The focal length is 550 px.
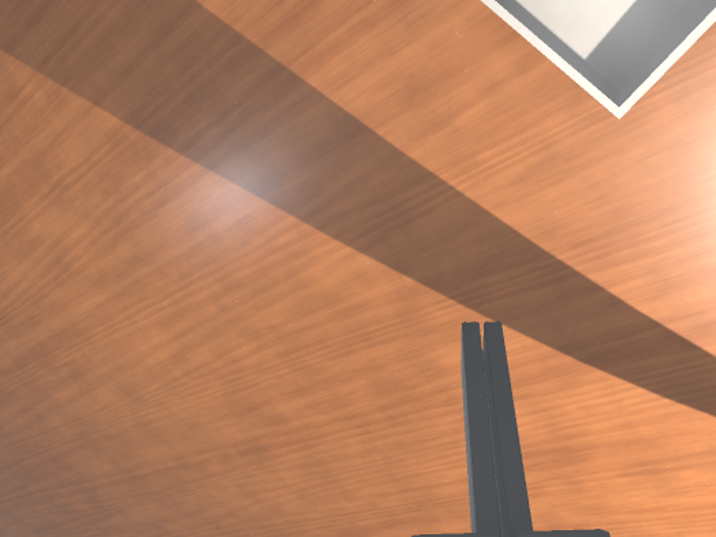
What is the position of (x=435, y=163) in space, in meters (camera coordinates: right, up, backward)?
(0.066, 0.089, -0.464)

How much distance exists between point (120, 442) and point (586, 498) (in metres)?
0.69

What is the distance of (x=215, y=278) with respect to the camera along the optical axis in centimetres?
64.7

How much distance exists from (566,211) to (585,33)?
13.9 centimetres

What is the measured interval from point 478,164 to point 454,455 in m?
0.36

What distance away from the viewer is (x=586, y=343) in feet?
1.62

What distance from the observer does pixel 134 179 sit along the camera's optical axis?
618 mm

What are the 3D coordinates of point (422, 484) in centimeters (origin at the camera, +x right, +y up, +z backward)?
(8.3, -26.8, -69.4)

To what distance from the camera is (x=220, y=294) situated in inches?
25.90

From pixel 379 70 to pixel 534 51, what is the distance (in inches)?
4.93

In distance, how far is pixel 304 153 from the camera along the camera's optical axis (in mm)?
514

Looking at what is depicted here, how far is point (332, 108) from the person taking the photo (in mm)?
478

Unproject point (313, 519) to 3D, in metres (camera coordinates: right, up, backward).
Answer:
(-0.060, -0.363, -0.832)

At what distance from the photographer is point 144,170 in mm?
605

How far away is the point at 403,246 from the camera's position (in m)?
0.52

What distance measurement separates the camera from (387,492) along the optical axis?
731mm
